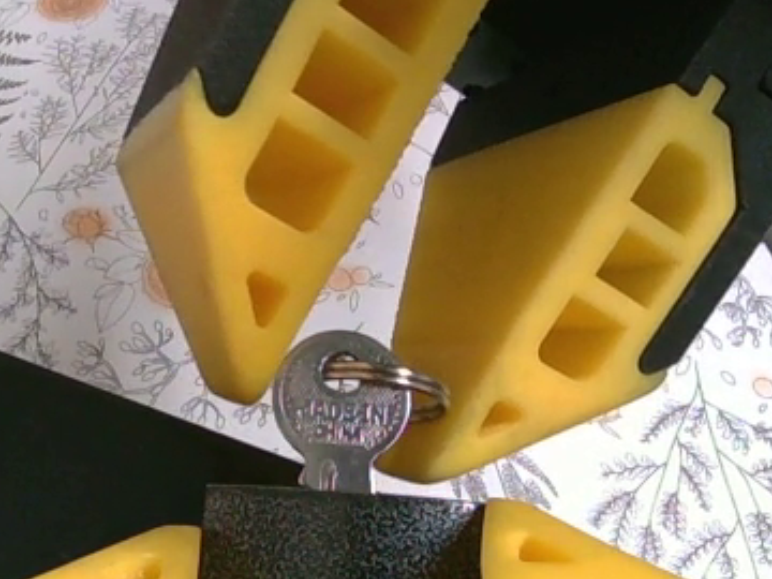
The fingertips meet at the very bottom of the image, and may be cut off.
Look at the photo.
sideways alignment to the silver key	Right 0.1 centimetres.
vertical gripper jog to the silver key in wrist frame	Up 1.1 centimetres.
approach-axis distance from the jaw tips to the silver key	1.0 centimetres.
